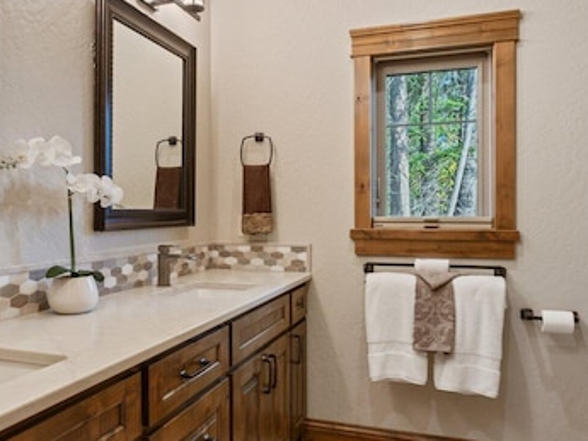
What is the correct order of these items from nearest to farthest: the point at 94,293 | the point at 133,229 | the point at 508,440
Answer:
the point at 94,293
the point at 133,229
the point at 508,440

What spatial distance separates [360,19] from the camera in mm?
2492

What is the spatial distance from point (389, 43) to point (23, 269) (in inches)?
75.9

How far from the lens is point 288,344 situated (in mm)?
2244

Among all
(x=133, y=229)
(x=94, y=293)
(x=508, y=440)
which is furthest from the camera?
(x=508, y=440)

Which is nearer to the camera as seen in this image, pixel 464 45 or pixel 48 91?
pixel 48 91

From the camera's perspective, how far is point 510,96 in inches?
90.5

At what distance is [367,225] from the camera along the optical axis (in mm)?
2465

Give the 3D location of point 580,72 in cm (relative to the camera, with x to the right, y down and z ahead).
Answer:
(124, -65, 224)

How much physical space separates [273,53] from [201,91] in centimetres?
43

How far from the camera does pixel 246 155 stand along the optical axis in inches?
104

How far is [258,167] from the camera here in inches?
101

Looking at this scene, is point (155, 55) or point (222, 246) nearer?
point (155, 55)

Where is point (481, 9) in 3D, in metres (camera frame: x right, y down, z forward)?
(0.86, -0.98, 2.35)

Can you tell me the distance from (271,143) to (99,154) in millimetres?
1056

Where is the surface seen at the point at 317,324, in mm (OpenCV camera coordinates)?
(114, 539, 2553)

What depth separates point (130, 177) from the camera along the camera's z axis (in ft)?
6.46

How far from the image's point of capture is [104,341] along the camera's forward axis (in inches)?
44.9

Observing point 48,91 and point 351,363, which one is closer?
point 48,91

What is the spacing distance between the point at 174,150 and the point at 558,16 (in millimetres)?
1826

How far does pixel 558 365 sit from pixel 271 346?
1308 millimetres

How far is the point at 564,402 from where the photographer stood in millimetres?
2277

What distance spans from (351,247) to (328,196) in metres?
0.29
